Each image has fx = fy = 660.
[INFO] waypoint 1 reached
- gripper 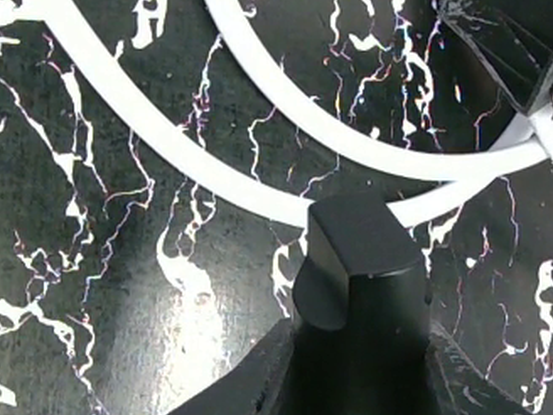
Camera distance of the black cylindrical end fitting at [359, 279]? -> Roughly 100 mm.
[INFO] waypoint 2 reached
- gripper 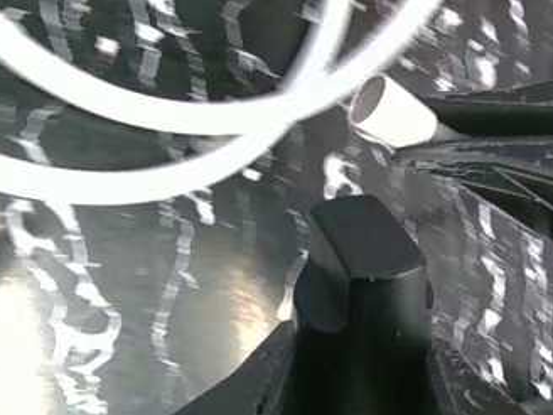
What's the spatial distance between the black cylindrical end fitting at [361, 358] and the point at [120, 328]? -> My estimate is 214 mm.
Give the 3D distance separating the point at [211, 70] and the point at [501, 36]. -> Roughly 242 mm in a straight line.
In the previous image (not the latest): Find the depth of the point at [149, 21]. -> It's roughly 310 mm from the lens.
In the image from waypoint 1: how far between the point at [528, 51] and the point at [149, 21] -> The distance is about 175 mm.
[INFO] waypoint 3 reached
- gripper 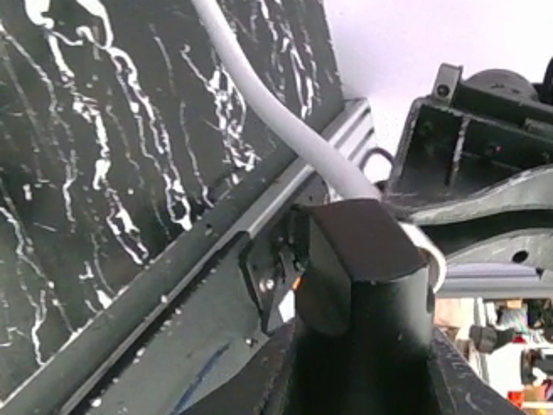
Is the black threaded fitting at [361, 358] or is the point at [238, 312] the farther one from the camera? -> Probably the point at [238, 312].
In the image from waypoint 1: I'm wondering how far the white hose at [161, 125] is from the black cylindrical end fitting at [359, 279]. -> It's about 212 mm.
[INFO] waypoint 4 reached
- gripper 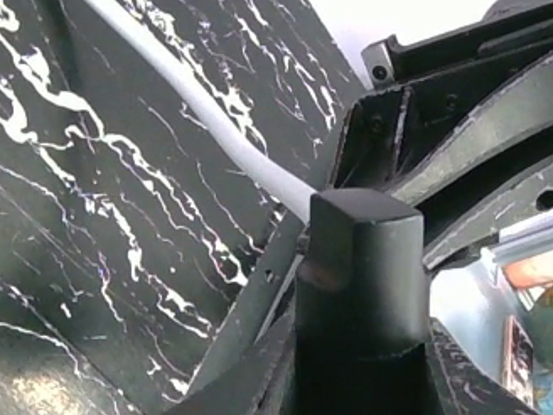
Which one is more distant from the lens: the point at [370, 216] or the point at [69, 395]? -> The point at [69, 395] is the farther one.
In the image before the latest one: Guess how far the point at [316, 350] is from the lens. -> Around 112 mm.
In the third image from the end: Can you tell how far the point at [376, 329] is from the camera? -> I'd estimate 105 mm.
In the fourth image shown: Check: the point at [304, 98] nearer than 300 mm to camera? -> No.
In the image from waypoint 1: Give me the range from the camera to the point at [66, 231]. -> The point at [66, 231] sits about 291 mm away.
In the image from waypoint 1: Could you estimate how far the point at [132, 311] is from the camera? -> The point at [132, 311] sits about 297 mm away.
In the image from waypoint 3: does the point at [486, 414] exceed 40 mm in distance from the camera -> Yes.
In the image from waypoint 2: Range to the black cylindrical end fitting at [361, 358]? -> 108 mm.
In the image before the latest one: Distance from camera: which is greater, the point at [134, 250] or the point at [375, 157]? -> The point at [375, 157] is further.
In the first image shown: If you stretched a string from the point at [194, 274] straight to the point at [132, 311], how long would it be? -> Close to 32 mm.
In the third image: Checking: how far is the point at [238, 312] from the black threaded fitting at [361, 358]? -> Straight line: 474 mm.
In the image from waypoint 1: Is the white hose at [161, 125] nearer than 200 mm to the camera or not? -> No.
